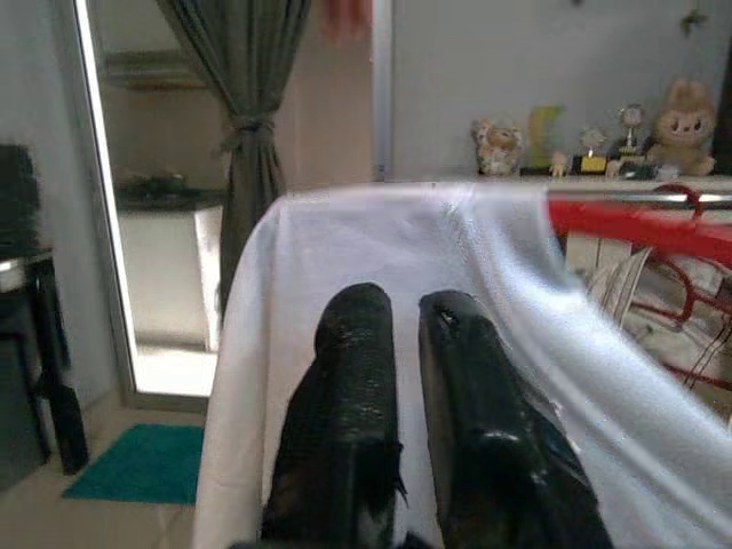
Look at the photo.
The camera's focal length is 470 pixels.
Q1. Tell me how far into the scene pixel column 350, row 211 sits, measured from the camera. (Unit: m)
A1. Roughly 0.150 meters from the viewpoint.

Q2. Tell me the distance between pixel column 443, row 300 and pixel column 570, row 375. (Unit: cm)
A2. About 7.0 centimeters apart.

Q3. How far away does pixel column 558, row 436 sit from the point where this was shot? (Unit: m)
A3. 0.064 meters, roughly.

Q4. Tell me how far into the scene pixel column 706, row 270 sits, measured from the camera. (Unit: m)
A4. Approximately 0.486 meters.

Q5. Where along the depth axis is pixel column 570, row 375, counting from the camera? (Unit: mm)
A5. That's 134 millimeters.

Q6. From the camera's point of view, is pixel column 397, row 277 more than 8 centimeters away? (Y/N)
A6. Y

